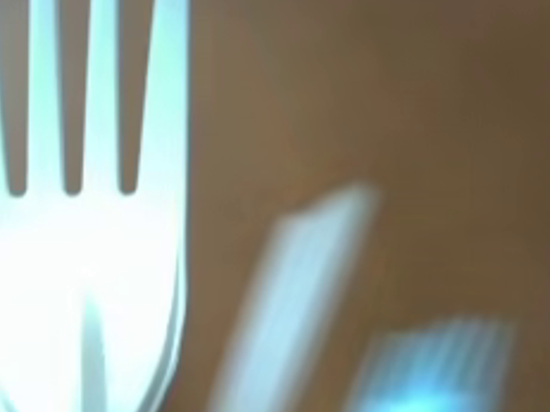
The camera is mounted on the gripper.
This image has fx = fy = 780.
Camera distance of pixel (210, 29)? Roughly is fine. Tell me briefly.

Estimated at 255 mm.

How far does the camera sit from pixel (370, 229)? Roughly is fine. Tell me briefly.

Maybe 262 mm.

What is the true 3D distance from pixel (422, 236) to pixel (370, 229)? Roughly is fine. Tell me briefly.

About 18 mm apart.

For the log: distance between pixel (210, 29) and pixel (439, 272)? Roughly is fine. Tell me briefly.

Roughly 107 mm.

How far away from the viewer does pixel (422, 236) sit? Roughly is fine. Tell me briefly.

It's about 268 mm away.

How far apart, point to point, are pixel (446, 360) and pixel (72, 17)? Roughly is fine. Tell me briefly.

162 mm or so.

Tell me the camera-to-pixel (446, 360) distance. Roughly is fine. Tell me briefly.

Approximately 264 mm.

